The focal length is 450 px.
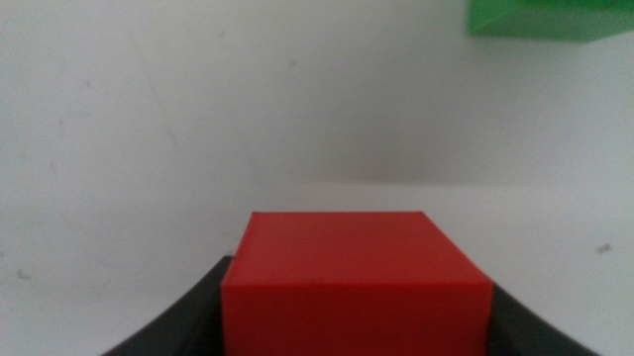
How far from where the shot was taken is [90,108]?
0.180 m

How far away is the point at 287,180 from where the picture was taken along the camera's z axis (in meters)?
0.185

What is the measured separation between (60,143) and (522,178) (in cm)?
18.9

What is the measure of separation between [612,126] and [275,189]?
140 millimetres

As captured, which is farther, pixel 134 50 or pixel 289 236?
pixel 134 50

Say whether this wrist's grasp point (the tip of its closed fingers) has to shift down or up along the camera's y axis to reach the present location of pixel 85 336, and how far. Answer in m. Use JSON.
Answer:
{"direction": "down", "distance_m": 0.038}

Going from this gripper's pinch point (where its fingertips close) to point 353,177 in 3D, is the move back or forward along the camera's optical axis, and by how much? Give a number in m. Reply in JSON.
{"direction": "forward", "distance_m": 0.067}

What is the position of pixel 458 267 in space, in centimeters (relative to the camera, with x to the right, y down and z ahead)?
(3.1, 2.0, 9.9)

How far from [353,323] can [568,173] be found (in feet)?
0.465

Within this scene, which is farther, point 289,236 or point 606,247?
point 606,247

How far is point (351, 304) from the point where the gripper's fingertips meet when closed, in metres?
0.033

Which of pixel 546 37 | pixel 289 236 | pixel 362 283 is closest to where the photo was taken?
pixel 362 283

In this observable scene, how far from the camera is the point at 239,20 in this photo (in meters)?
0.175

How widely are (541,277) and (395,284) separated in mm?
135

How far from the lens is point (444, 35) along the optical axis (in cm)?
17.7

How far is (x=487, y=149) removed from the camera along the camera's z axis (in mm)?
184

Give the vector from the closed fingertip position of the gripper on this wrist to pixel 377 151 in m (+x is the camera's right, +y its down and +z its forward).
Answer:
(0.018, -0.042, 0.065)

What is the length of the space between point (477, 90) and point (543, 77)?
0.086ft

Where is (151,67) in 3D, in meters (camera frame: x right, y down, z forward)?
(-0.066, -0.043, 0.178)

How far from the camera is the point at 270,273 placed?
91 mm

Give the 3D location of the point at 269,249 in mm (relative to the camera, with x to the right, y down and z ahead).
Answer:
(-11, 17, 105)

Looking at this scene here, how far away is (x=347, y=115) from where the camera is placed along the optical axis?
181 mm

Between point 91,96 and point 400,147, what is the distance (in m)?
0.126

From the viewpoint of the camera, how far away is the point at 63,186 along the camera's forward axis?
0.185 metres

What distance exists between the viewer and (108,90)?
0.179 m

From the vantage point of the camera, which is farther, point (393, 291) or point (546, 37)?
point (546, 37)

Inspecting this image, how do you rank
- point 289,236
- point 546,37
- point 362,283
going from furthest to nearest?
point 546,37 > point 289,236 > point 362,283
